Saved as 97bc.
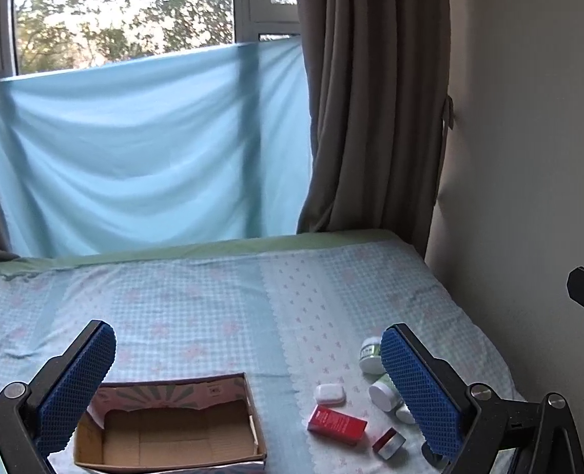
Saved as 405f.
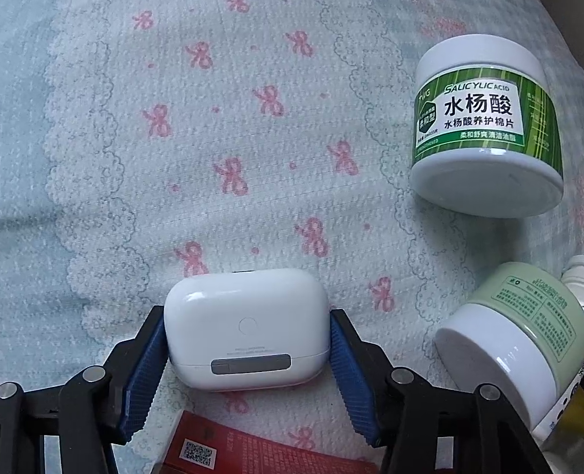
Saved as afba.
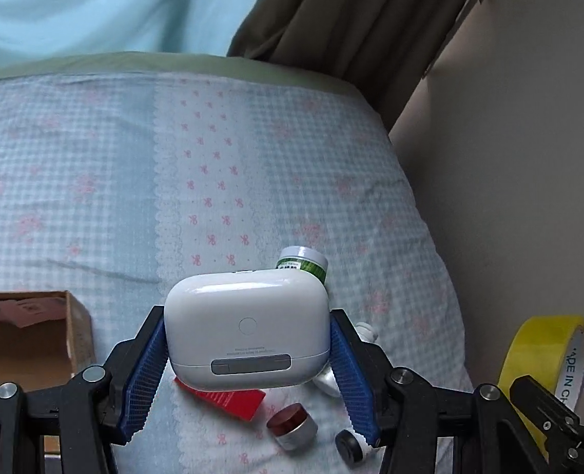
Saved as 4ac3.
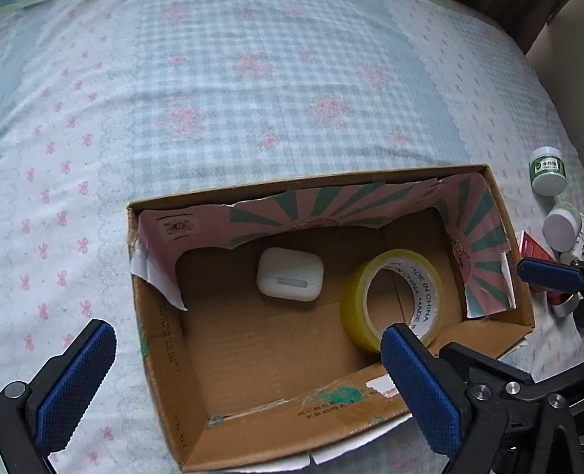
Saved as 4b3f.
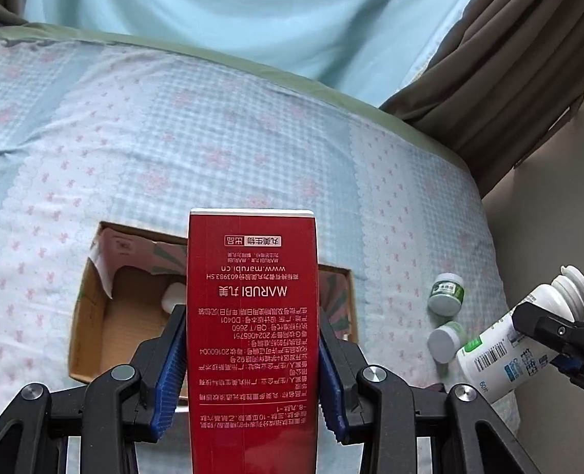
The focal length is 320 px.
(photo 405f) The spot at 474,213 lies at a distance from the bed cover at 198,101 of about 15.4 cm.
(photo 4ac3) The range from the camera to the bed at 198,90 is 32.1 cm.
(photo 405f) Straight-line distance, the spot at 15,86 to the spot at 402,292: 24.9 cm.
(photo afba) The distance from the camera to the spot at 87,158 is 41.2 cm.
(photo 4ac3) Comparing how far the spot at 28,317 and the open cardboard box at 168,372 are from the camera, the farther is the spot at 28,317.
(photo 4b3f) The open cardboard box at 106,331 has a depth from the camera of 33.0 cm.
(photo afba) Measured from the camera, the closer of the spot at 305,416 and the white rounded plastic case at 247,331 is the white rounded plastic case at 247,331.
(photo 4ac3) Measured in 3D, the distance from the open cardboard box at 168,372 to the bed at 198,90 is 29.4 cm.
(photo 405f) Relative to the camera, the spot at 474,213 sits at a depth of 15.1 cm.
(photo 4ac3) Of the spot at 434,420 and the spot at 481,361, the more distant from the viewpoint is the spot at 481,361.
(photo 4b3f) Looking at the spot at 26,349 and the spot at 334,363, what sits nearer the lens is the spot at 334,363.
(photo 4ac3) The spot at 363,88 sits 37.3 cm from the camera.
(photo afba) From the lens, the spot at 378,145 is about 66.5 cm away.
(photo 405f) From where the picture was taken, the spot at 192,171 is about 13.5 cm away.
